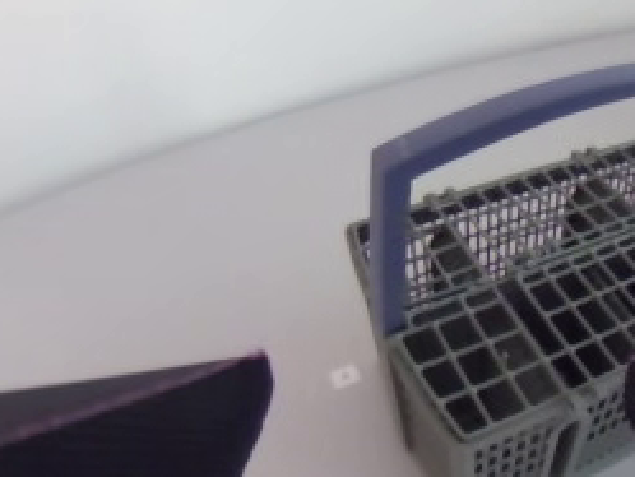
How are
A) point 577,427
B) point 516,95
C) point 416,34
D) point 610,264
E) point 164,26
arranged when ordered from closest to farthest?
1. point 516,95
2. point 577,427
3. point 610,264
4. point 164,26
5. point 416,34

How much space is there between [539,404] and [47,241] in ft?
1.726

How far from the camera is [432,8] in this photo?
2.162ft

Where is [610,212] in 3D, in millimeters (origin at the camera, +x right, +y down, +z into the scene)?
(158, -14, 285)

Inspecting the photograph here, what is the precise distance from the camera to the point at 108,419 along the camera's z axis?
0.211ft

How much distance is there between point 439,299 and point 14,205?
1.918 ft

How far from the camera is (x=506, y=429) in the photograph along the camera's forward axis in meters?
0.215

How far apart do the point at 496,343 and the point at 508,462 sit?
5.8 cm

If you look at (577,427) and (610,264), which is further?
(610,264)

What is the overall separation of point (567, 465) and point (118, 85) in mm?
574

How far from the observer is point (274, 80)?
2.182 ft

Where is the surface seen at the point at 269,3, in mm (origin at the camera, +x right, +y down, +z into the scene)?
(-62, -257, 606)

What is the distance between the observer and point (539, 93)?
205mm

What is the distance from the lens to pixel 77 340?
1.505 feet

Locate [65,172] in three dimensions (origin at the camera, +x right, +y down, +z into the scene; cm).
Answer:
(-30.9, -7.6, 65.1)

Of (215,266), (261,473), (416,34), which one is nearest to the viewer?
(261,473)

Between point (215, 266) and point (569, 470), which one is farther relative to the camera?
point (215, 266)

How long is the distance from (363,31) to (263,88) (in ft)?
0.443

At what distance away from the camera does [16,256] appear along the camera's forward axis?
22.17 inches

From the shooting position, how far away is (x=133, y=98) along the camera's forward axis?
0.627 m

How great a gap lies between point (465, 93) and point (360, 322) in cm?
35.4

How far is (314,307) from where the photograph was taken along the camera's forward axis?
43.9cm

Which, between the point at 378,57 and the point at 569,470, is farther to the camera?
the point at 378,57
